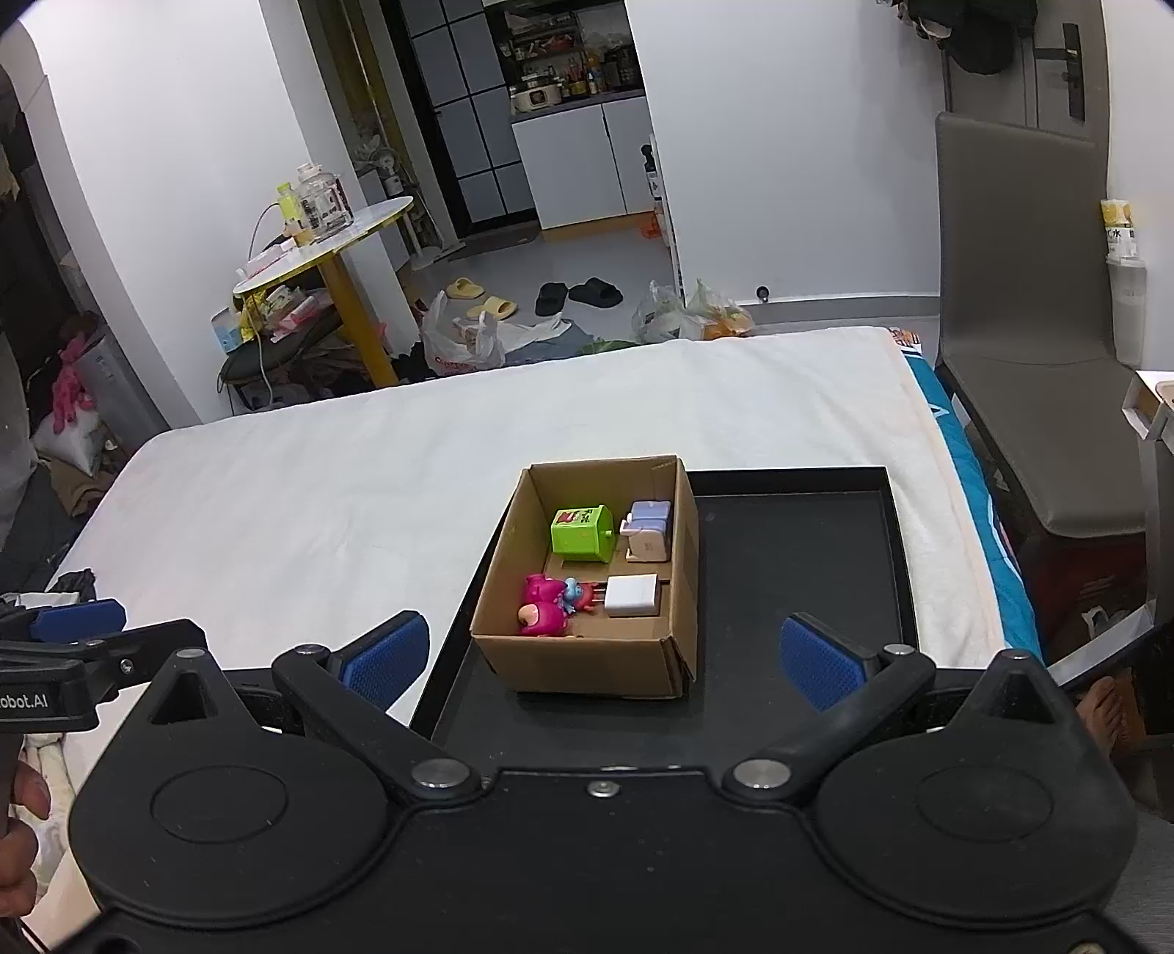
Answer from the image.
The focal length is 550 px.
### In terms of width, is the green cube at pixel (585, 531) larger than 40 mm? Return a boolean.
true

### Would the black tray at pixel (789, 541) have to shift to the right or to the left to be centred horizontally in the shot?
left

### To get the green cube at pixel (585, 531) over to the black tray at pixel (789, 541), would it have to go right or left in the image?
right

